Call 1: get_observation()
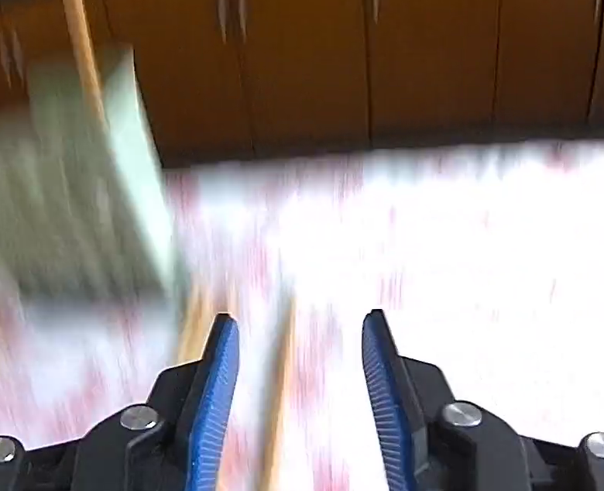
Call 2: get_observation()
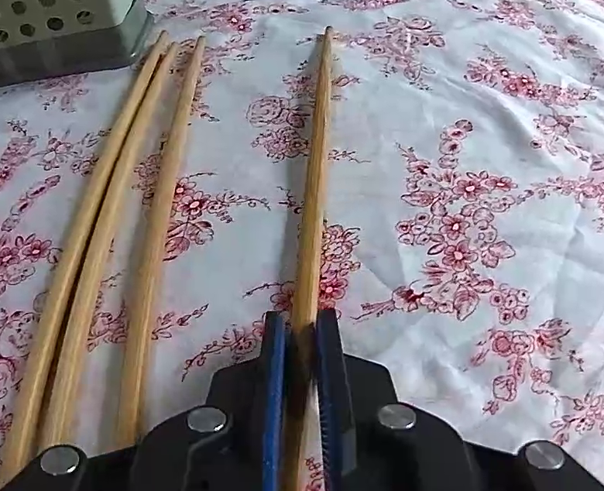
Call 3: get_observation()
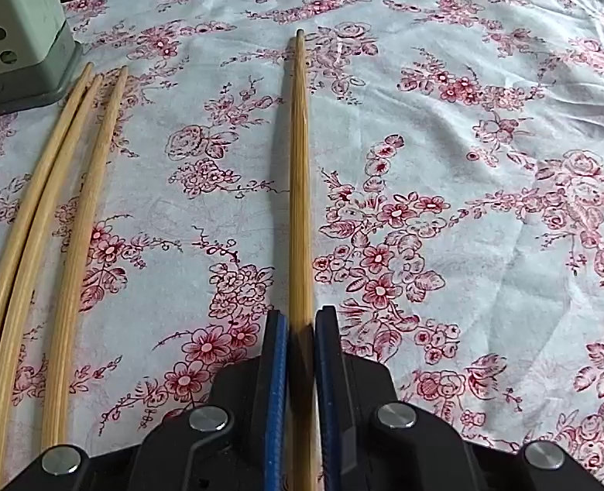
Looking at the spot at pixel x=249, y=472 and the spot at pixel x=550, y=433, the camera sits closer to the spot at pixel x=249, y=472.
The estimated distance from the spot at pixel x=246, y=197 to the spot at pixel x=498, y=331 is 9.4 centimetres.
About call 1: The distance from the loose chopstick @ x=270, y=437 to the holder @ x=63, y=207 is 16.7 centimetres.
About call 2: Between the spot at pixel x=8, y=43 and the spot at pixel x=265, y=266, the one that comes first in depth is the spot at pixel x=265, y=266.
